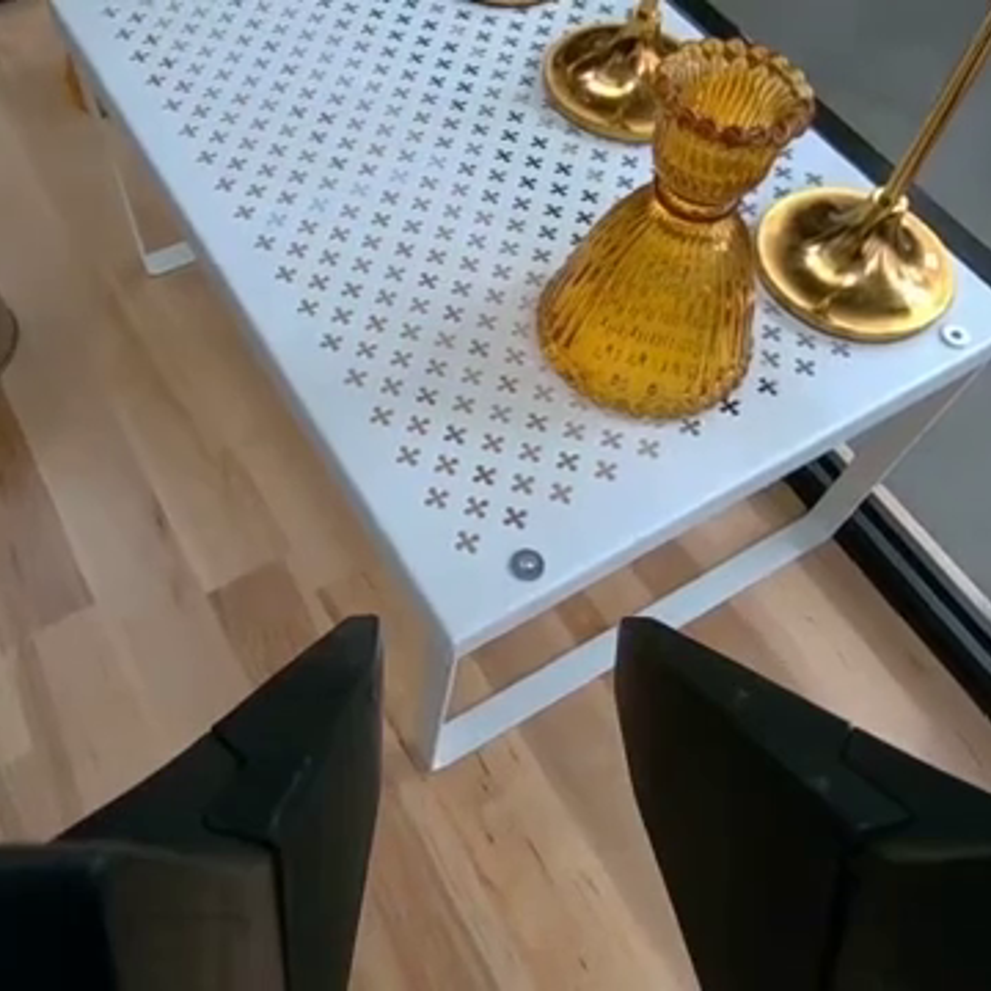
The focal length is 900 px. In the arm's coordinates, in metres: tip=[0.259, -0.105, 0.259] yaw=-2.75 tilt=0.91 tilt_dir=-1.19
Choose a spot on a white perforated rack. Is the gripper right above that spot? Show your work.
White perforated rack: at (378, 177)
Where the gripper would land: (456, 925)
Offset right in the image: about -0.029 m
Offset up in the image: about 0.223 m
Image right, in the arm's axes = (cos(yaw), sin(yaw)) = (cos(-2.75), sin(-2.75)) = (-0.924, -0.382)
Image up, in the arm's axes = (-sin(yaw), cos(yaw)) = (0.382, -0.924)
Move = offset right * image right + offset up * image up = -0.029 * (-0.924, -0.382) + 0.223 * (0.382, -0.924) = (0.112, -0.195) m
Target = tip + move = (0.259, -0.105) + (0.112, -0.195) = (0.371, -0.300) m
Length of the move = sqrt(0.112^2 + (-0.195)^2) = 0.225 m
Lined up (within 0.02 m)? 0.225 >= 0.02, so no
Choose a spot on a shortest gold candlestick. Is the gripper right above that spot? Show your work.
Shortest gold candlestick: at (598, 64)
Where the gripper would land: (456, 925)
Offset right in the image: about 0.053 m
Offset up in the image: about 0.276 m
Image right, in the arm's axes = (cos(yaw), sin(yaw)) = (cos(-2.75), sin(-2.75)) = (-0.924, -0.382)
Image up, in the arm's axes = (-sin(yaw), cos(yaw)) = (0.382, -0.924)
Move = offset right * image right + offset up * image up = 0.053 * (-0.924, -0.382) + 0.276 * (0.382, -0.924) = (0.056, -0.275) m
Target = tip + move = (0.259, -0.105) + (0.056, -0.275) = (0.315, -0.380) m
Length of the move = sqrt(0.056^2 + (-0.275)^2) = 0.281 m
Lined up (within 0.02 m)? 0.281 >= 0.02, so no
